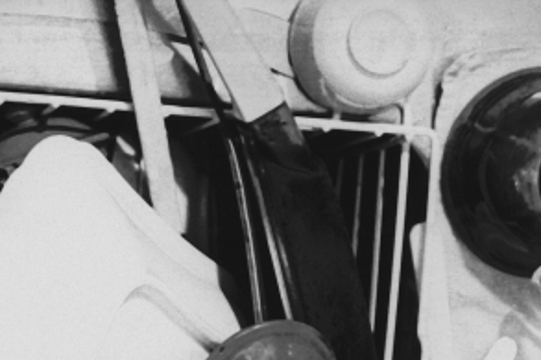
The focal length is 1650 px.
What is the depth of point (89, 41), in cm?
96.0
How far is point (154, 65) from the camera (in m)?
0.952
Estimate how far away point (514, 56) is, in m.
1.017
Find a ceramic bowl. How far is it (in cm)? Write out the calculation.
Location: (523, 176)
Opposite edges: (516, 72), (528, 276)
Span in the image = sqrt((528 - 516)^2 + (276 - 72)^2) = 204 px
Real span ≈ 12.1 cm
Distance from the camera = focal length * real span / span in the image = 1650 * 12.1 / 204 = 97.9 cm
